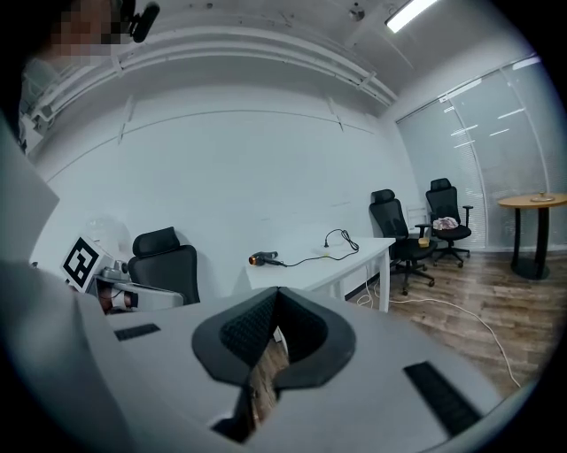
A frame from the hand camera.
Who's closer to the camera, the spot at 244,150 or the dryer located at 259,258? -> The dryer located at 259,258.
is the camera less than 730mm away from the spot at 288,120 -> No.
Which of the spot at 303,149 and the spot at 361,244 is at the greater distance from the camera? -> The spot at 303,149.
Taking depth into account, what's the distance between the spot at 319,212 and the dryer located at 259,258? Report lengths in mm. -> 721mm.
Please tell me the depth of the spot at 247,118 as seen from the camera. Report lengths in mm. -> 1059mm.
